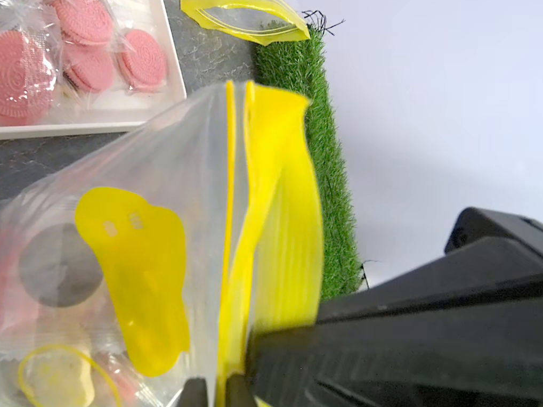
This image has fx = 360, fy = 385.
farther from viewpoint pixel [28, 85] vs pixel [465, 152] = pixel [465, 152]
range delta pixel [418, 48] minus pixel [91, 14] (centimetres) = 38.9
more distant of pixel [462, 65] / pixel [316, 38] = pixel [462, 65]
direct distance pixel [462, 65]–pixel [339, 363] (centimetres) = 62.3
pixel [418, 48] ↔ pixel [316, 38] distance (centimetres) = 22.9
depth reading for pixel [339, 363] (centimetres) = 8.3
